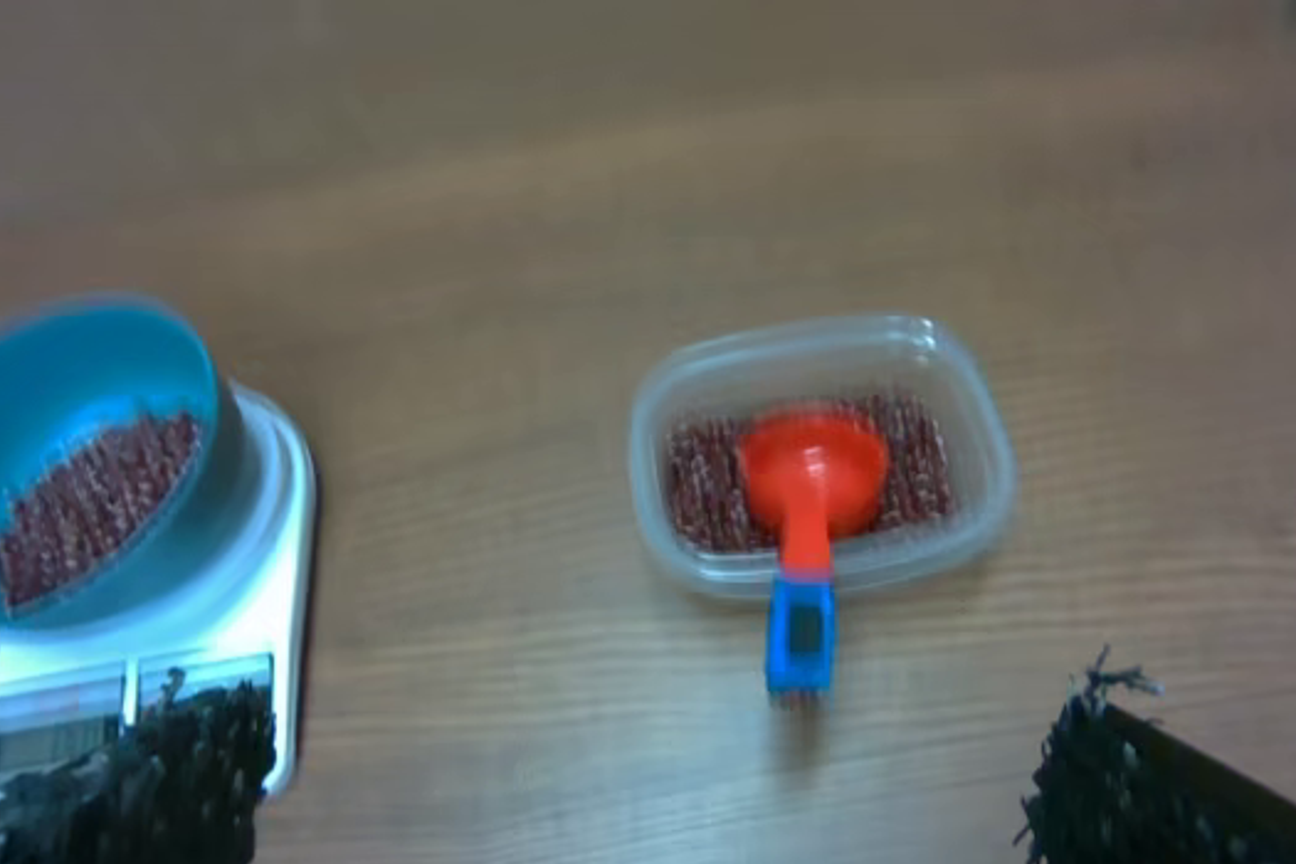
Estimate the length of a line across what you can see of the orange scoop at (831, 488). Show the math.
Real size ≈ 6.3 cm
Edge pixels: (751, 507), (885, 476)
Size in pixels = √((885 − 751)² + (507 − 476)²) = 138 px
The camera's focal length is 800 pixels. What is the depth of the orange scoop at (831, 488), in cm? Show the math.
Distance from the camera = focal length × real size ÷ size in pixels = 800 × 6.3 ÷ 138 = 36.5 cm
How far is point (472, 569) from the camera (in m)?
0.416
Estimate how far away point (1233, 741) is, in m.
0.336
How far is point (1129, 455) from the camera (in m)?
0.409
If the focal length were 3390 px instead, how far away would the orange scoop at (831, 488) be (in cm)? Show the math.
Distance from the camera = focal length × real size ÷ size in pixels = 3390 × 6.3 ÷ 138 = 154.8 cm
